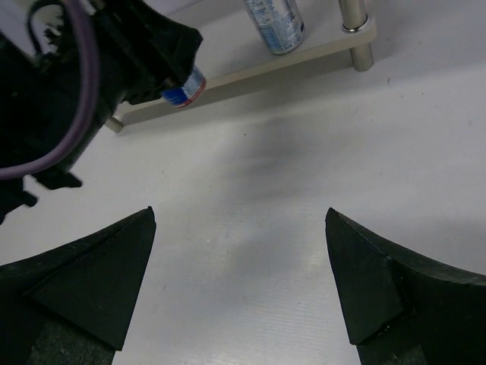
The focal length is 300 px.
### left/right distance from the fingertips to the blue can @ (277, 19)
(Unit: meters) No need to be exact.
right: 0.03 m

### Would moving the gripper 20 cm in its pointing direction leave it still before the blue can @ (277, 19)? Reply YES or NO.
YES

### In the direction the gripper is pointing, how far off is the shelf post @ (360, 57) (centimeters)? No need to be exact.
~27 cm

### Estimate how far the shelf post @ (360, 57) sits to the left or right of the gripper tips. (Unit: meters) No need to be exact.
right: 0.14 m

